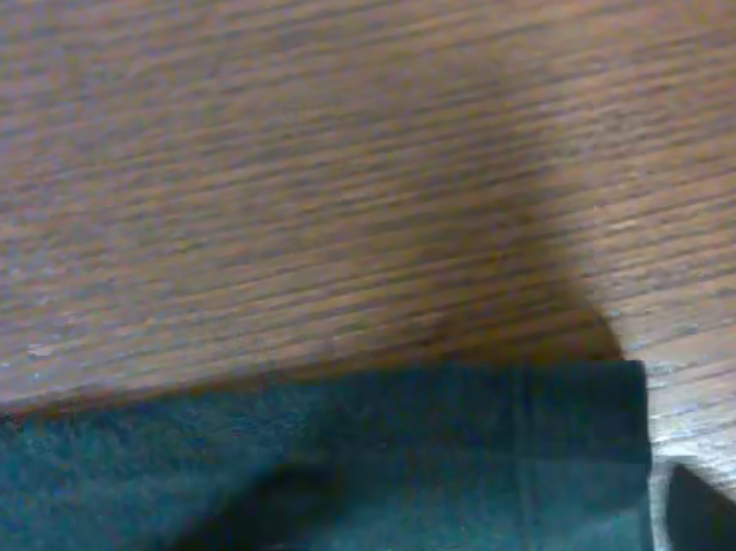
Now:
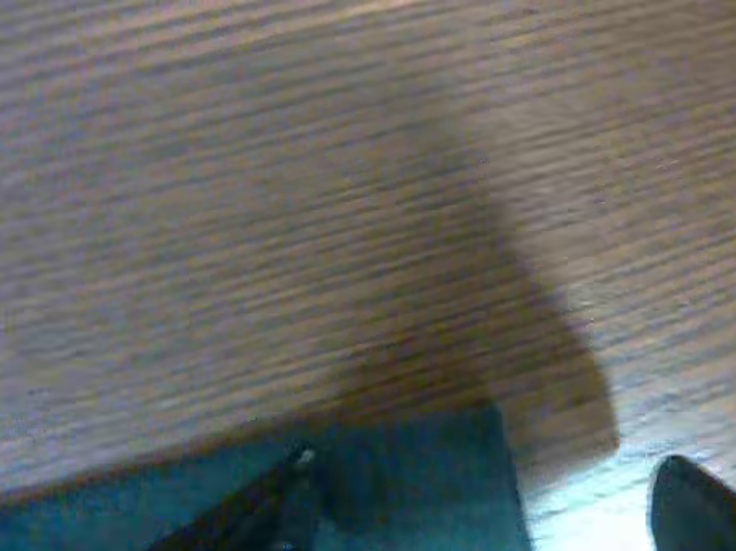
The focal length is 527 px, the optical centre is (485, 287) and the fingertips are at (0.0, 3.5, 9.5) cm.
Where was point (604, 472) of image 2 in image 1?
[708, 407]
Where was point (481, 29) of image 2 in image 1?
out of view
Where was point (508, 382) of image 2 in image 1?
[615, 305]
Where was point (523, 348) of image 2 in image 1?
[633, 270]
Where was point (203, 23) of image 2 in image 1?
out of view
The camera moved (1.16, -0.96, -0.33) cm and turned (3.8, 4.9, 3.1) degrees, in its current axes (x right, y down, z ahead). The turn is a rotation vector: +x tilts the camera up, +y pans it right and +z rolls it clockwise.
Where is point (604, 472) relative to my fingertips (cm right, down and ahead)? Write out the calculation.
In image 1: (708, 407)
Lens distortion: small
With the camera's turn undone = (708, 407) rotated by (-3.8, -4.9, -3.1) degrees = (667, 429)
Parallax in x = 667 - 604 = 63 px
Pixels from centre = 667 - 485 = 182 px
Depth = (focal length * move right - pixels from centre * move ahead) / parallax = (527 * 1.16 - 182 * (-0.33)) / 63 = (611.32 - (-60.06)) / 63 = 671.38 / 63 = 10.7 cm
Right of the camera = (x - centre x) * depth / focal length = (604 - 485) * 10.7 / 527 = 2.4 cm
Down from the camera = (y - centre y) * depth / focal length = (472 - 287) * 10.7 / 527 = 3.8 cm
Offset = (right, down, depth) - fingertips = (2.4, 3.8, 10.7) - (0.0, 3.5, 9.5) = (2.4, 0.3, 1.2) cm
Between the fingers? maybe
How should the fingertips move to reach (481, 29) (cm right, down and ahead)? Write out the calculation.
In image 1: out of view, so can't triangulate
Estimated depth: about 10.1 cm
Right of the camera = (x - centre x) * depth / focal length = (481 - 485) * 10.1 / 527 = -0.1 cm
Down from the camera = (y - centre y) * depth / focal length = (29 - 287) * 10.1 / 527 = -4.9 cm
Offset = (right, down, depth) - fingertips = (-0.1, -4.9, 10.1) - (0.0, 3.5, 9.5) = (-0.1, -8.4, 0.6) cm
Between the fingers? no
